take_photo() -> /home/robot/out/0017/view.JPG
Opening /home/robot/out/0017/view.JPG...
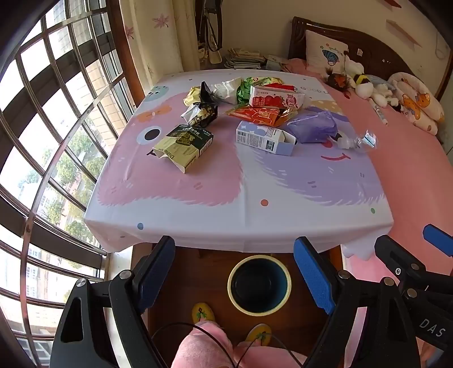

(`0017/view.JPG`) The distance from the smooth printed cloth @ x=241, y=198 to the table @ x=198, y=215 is 6.7 centimeters.
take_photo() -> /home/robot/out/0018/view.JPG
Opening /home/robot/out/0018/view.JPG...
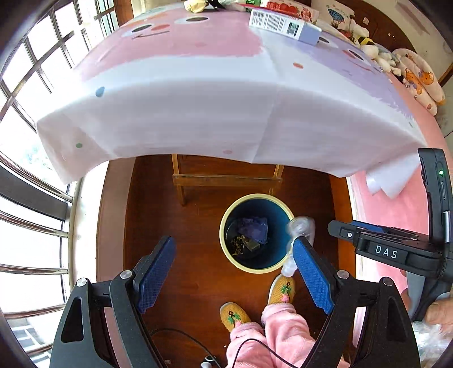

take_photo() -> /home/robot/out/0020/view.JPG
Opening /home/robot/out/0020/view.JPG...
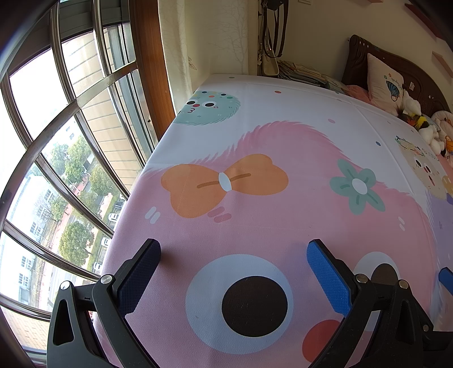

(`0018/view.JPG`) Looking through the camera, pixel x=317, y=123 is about 19.7 centimeters away.
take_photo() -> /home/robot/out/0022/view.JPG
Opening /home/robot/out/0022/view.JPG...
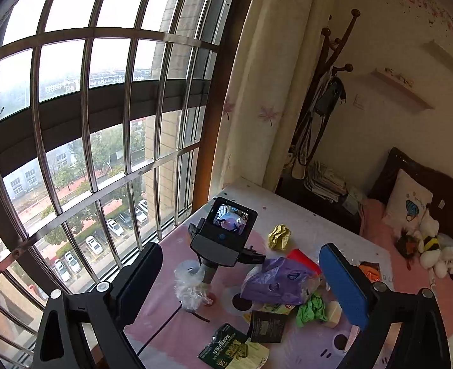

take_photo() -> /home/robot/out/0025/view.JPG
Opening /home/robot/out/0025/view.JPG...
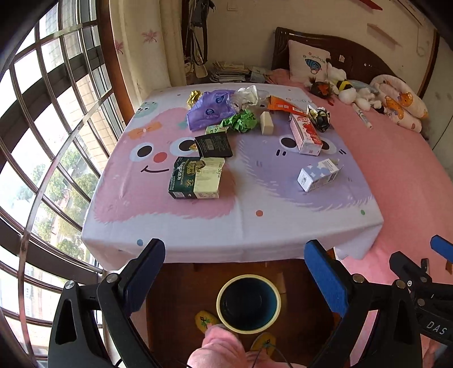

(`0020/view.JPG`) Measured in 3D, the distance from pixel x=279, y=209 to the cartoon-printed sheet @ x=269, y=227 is 1.7 centimeters.
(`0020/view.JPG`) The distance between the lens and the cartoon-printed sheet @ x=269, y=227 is 11.5 centimeters.
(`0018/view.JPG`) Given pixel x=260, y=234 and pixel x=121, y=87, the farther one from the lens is pixel x=260, y=234.
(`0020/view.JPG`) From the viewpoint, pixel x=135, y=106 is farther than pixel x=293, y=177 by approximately 22.6 centimeters.
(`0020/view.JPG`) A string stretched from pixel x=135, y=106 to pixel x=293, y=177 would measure 43.7 centimeters.
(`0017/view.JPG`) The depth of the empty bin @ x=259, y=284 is 71.6 centimeters.
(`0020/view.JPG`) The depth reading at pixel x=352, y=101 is 29.2 centimeters.
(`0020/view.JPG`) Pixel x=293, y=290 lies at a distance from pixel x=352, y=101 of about 40.7 centimeters.
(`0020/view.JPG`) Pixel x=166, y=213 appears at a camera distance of 11.7 centimeters.
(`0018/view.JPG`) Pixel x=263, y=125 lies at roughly 20.8 centimeters from the camera.
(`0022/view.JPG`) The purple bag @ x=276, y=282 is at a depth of 31.5 centimeters.
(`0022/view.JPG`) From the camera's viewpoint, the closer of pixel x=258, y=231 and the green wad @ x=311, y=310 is the green wad @ x=311, y=310.
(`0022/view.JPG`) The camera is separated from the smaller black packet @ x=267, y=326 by 27.6 centimeters.
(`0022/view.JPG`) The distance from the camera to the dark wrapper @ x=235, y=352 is 22.6 centimeters.
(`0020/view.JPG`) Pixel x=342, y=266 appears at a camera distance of 7.1 centimeters.
